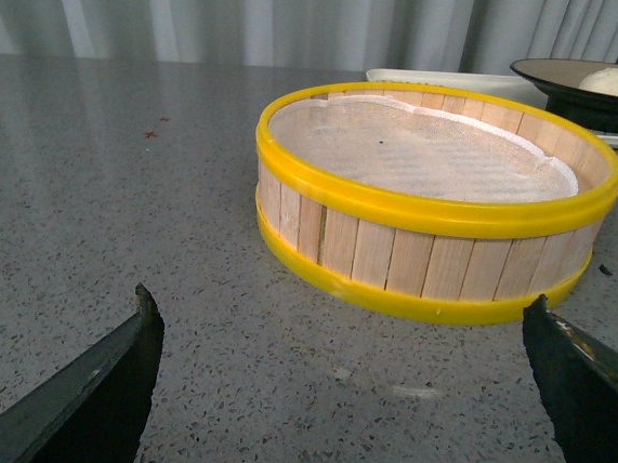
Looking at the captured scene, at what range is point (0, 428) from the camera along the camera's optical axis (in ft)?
0.202

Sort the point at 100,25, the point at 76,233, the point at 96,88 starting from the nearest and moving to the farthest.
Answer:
1. the point at 76,233
2. the point at 96,88
3. the point at 100,25

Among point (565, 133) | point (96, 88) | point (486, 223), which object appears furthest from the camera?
point (96, 88)

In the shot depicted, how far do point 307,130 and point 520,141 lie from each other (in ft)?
0.521

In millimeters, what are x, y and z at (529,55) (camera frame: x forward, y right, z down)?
(689, 352, -280)

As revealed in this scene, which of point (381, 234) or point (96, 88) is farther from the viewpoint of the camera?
point (96, 88)

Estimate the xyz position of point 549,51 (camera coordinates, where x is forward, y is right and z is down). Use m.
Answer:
(0.679, 0.378, -0.284)

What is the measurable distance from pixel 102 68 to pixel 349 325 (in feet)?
2.125

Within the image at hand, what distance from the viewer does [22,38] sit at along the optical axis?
0.688 m

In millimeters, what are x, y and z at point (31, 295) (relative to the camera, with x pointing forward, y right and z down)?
(213, -140, 32)

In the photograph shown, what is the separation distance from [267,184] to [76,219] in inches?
5.34

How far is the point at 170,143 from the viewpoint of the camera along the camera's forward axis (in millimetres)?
403

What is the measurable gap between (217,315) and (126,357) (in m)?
0.132

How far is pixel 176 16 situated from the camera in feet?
2.166

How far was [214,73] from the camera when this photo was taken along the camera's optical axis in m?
0.681

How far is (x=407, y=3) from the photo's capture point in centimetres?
68.2

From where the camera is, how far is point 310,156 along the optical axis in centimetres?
29.9

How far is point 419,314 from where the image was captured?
0.209 metres

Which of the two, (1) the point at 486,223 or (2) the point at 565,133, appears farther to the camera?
(2) the point at 565,133

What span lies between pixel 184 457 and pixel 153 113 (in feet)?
1.359

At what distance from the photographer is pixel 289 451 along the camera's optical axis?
0.499ft

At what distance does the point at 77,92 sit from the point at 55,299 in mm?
425

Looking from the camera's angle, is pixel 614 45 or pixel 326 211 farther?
pixel 614 45
